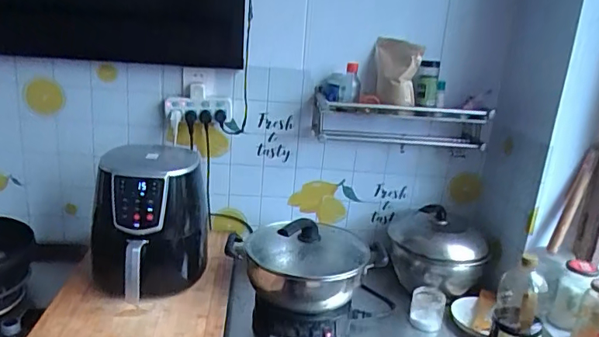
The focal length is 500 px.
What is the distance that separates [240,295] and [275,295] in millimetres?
257

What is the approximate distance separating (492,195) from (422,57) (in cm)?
49.6

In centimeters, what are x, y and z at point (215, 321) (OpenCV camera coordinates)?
(-18.8, 34.3, 110.7)

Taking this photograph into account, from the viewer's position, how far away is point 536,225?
1.300 metres

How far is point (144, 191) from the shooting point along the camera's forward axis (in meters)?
1.101

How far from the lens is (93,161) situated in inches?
57.76

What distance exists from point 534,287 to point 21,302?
4.252 ft

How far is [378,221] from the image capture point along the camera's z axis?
1600 mm

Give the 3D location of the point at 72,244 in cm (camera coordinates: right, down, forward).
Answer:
(-69.4, 23.4, 151.4)

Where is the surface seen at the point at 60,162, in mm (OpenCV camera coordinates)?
(-706, -17, 1466)

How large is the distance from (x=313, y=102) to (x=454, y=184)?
534 millimetres

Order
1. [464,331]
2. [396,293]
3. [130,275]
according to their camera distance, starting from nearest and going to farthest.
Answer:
[130,275] < [464,331] < [396,293]

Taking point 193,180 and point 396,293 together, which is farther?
point 396,293

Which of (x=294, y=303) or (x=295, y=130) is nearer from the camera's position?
(x=294, y=303)

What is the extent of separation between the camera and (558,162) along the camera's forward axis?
1.252 meters

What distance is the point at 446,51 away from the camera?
54.44 inches

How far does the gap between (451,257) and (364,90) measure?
0.552 m

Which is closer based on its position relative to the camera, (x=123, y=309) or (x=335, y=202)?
(x=123, y=309)

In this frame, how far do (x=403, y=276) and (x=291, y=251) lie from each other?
416 mm

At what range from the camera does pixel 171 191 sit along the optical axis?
118.8cm

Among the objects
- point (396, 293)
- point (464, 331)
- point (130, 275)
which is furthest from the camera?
point (396, 293)

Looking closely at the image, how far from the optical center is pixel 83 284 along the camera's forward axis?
119.6 cm

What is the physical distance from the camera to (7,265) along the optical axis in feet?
4.422
